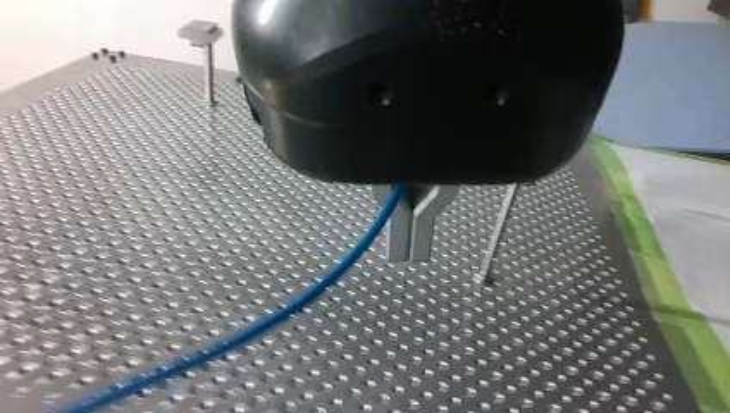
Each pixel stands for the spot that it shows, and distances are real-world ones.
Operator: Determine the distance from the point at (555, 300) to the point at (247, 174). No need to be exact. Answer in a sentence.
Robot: It comes to 35 cm.
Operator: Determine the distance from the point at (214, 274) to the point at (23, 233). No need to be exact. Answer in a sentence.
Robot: It comes to 17 cm.
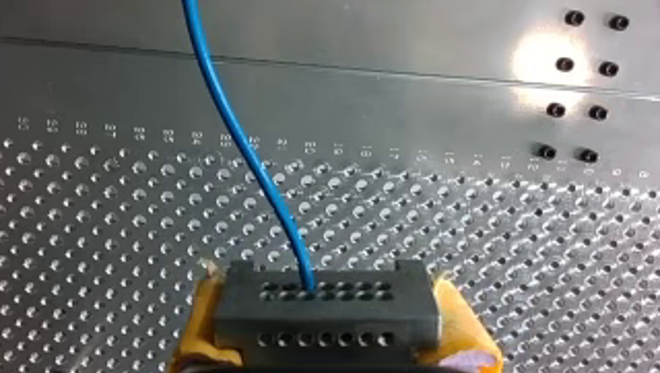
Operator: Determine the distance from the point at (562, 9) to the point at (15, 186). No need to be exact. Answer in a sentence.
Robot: It comes to 40 cm.
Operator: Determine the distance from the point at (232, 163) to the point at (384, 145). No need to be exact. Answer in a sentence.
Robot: It comes to 11 cm.
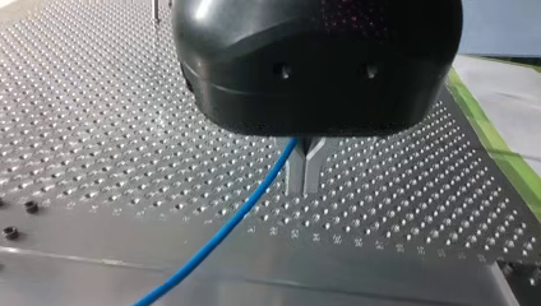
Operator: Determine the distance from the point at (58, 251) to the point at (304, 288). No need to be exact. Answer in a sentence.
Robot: It comes to 19 cm.
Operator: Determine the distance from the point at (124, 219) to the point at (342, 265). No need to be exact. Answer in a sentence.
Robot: It comes to 19 cm.
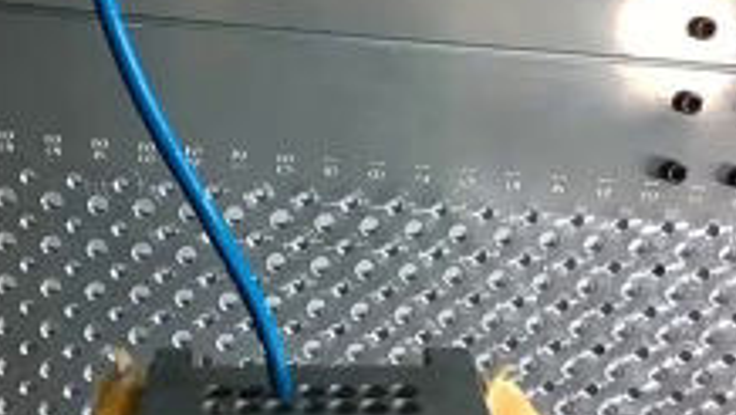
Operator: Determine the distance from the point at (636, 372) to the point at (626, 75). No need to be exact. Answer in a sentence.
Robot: It comes to 14 cm.
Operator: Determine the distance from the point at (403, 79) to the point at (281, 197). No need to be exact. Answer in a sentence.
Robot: It comes to 7 cm.
